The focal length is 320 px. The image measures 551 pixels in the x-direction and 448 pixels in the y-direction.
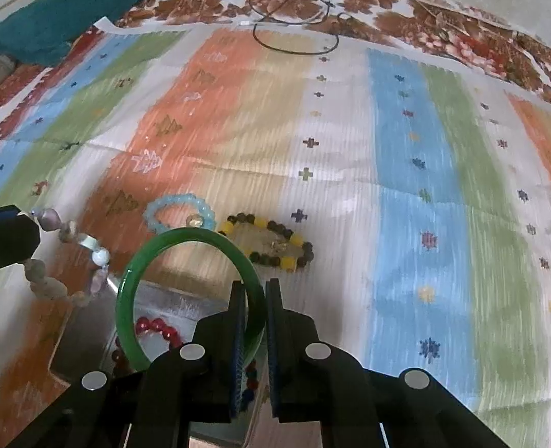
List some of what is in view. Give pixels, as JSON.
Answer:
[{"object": "green bangle", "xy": [138, 276]}, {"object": "red bead bracelet", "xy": [158, 330]}, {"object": "pale stone-bead bracelet", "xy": [69, 263]}]

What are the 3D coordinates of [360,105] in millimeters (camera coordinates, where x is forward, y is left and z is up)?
(432, -126, 173)

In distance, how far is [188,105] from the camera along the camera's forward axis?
0.417 metres

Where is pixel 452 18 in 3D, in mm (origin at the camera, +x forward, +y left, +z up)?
(634, -499, 560)

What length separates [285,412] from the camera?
0.067 metres

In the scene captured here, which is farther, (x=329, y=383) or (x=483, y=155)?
(x=483, y=155)

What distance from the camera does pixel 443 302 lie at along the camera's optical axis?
0.874ft

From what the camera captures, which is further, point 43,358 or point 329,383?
point 43,358

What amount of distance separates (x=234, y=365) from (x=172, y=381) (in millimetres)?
16

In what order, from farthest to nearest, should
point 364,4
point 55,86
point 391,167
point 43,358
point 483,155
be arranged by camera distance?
point 364,4 > point 55,86 > point 483,155 > point 391,167 > point 43,358

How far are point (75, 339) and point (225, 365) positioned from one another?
173 millimetres

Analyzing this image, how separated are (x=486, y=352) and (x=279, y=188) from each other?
275 millimetres

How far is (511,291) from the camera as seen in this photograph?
0.890ft

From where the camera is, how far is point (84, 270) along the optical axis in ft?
0.848

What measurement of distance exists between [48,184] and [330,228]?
349 mm

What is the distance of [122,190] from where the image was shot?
1.059ft

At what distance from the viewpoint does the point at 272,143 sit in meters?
0.378

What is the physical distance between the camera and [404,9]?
0.648 meters
